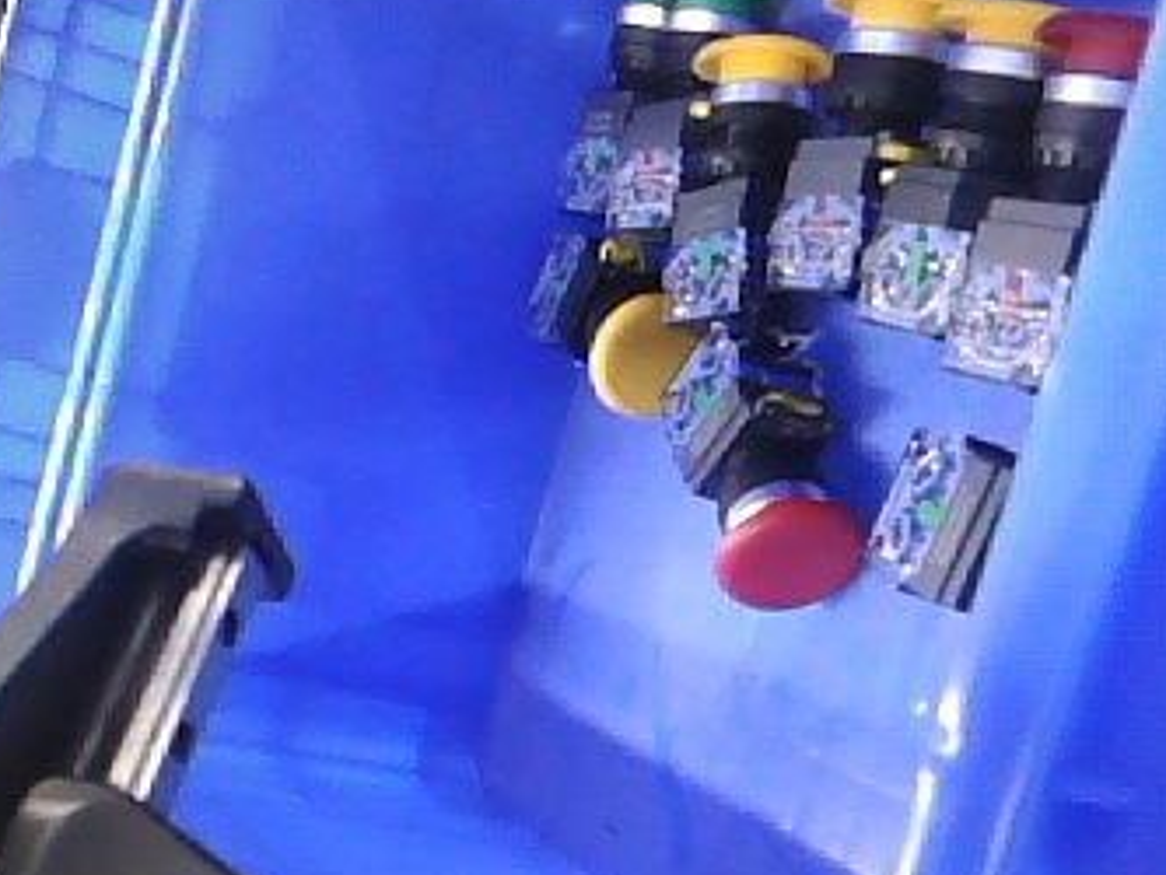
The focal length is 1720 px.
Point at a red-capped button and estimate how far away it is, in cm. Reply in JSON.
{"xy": [800, 544], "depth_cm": 43.3}
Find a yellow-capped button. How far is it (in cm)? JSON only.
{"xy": [880, 1], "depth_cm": 41.6}
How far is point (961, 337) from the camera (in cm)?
38.0
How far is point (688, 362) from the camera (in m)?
0.482
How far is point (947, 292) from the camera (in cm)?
38.6
